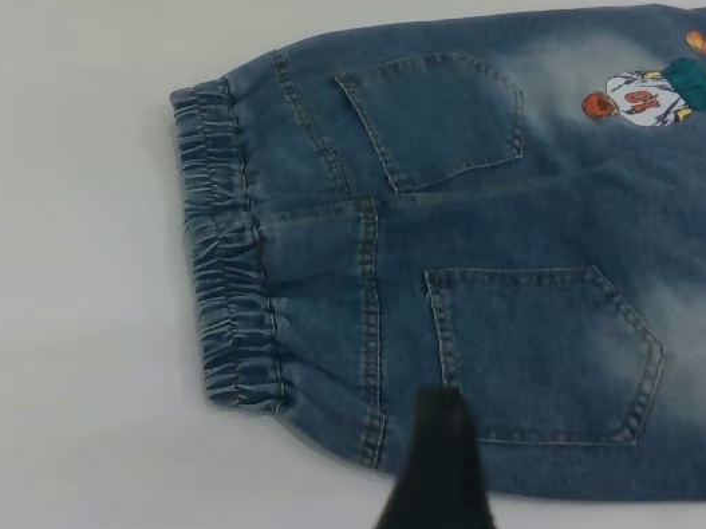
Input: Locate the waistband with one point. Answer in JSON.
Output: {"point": [228, 267]}
